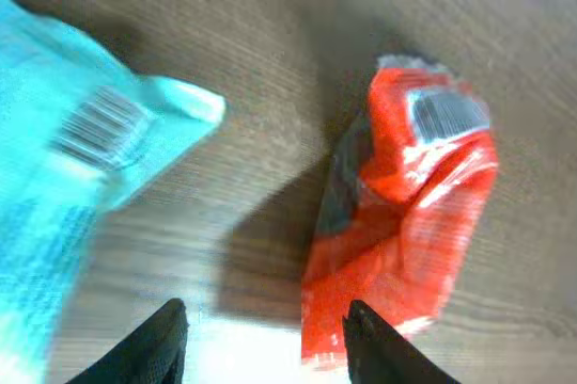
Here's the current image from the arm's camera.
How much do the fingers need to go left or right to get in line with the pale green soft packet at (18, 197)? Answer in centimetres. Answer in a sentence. The sideways correction needed to align the end effector with the pale green soft packet at (18, 197) is 5.2 cm to the left.
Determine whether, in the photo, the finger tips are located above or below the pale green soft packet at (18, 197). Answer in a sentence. The finger tips appear below the pale green soft packet at (18, 197) in the photo.
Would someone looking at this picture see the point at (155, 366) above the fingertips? No.
